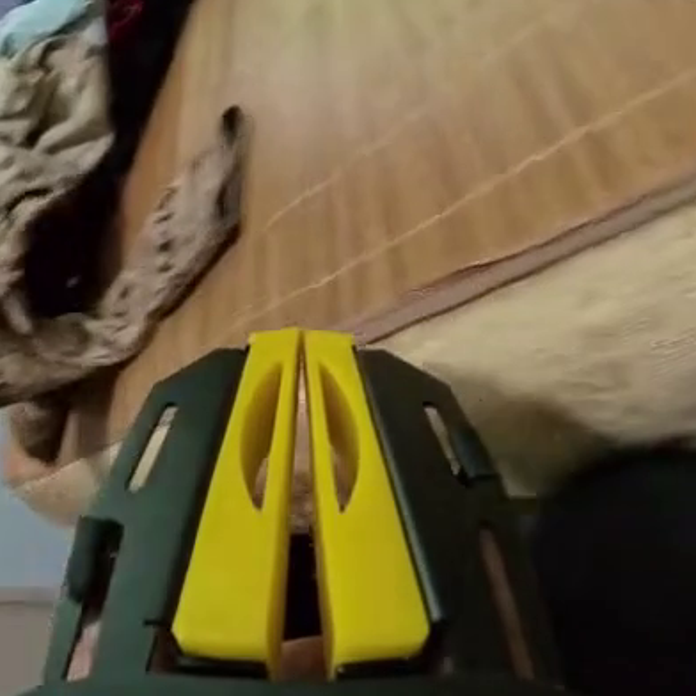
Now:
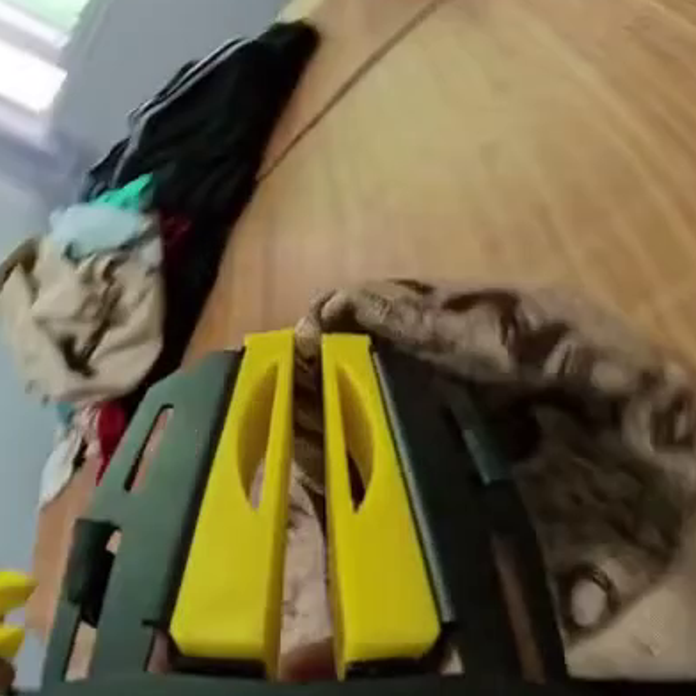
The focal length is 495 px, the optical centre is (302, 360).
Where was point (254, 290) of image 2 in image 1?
[213, 62]
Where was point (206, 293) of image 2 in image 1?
[161, 77]
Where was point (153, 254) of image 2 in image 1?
[95, 34]
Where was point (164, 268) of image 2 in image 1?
[108, 50]
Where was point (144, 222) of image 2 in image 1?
[85, 3]
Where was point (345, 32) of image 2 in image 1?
out of view
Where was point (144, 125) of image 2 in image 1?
out of view
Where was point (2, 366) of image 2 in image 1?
out of view
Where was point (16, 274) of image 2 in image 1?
out of view
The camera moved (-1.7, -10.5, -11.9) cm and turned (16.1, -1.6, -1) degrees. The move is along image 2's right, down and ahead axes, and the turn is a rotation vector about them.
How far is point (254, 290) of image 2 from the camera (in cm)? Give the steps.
Same point in image 1: (213, 62)
Lens distortion: too large to triangulate
Estimated depth ~ 70.1 cm
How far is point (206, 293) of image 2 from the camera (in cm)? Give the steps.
Same point in image 1: (161, 77)
Lens distortion: too large to triangulate
Estimated depth ~ 87.5 cm
